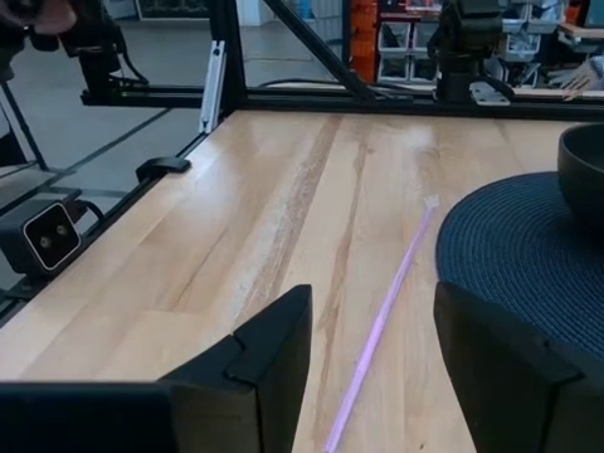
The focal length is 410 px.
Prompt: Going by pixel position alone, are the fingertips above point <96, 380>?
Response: Yes.

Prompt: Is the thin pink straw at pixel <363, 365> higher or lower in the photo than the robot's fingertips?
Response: In the photo, the thin pink straw at pixel <363, 365> appears lower than the robot's fingertips.

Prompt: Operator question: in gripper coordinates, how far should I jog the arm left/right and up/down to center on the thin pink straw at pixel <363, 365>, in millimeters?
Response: The in-plane displacement from the gripper axis to the thin pink straw at pixel <363, 365> amounts to 9 mm to the right and 115 mm down.

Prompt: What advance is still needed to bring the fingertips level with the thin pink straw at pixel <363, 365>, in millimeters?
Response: The thin pink straw at pixel <363, 365> is 113 mm ahead.

